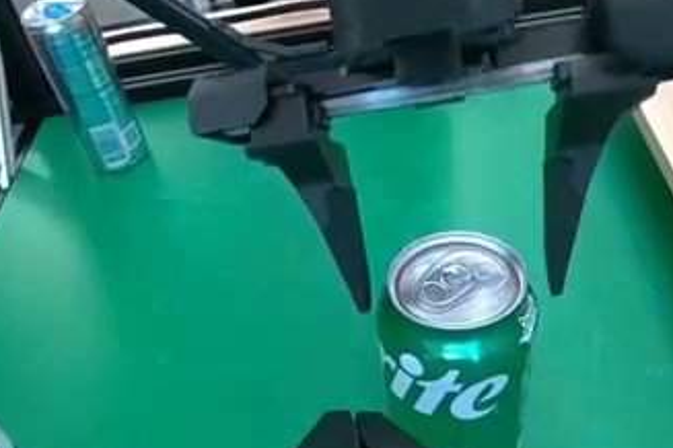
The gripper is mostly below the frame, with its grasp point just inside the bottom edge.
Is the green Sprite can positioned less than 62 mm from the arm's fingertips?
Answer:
No
